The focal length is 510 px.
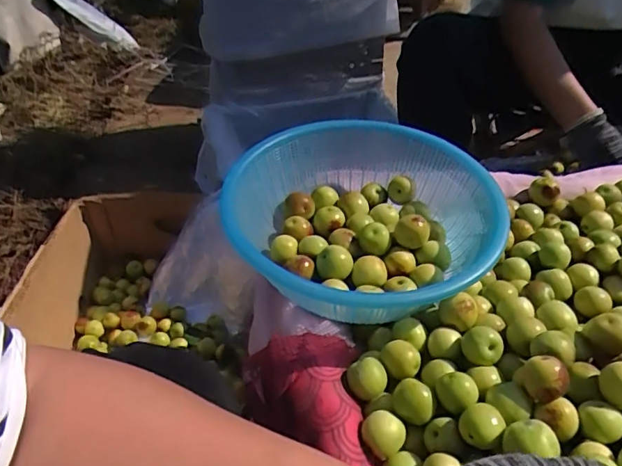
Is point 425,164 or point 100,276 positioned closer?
point 425,164

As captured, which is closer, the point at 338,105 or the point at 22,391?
the point at 22,391

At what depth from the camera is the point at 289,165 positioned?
62.6 centimetres

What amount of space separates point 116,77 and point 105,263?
5.934 ft

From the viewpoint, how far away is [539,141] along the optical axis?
129.9cm

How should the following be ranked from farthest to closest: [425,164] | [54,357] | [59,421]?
1. [425,164]
2. [54,357]
3. [59,421]

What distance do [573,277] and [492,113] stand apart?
2.100ft

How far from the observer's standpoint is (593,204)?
2.091 feet

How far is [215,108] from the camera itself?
1339 millimetres

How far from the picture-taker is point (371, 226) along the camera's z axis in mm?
537

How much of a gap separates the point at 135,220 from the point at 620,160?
34.28 inches

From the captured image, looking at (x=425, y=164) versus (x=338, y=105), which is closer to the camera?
(x=425, y=164)

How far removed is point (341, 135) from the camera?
63.4 cm

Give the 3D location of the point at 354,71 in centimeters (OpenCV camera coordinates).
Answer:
(10.9, -40.7, 128.9)

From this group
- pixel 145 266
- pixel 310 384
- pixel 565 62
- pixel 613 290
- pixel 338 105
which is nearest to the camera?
pixel 310 384

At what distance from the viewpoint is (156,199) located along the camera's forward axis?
0.99 m

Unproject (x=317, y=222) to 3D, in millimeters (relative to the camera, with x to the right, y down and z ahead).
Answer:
(7, -12, 594)

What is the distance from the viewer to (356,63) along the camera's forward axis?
1.26m

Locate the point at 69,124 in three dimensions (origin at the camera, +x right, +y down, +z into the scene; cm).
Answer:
(-97.1, -43.5, 204.1)

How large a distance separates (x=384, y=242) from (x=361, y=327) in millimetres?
94

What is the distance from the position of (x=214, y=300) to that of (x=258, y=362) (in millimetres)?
504

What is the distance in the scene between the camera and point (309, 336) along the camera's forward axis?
0.48 meters

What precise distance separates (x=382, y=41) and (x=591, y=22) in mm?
445
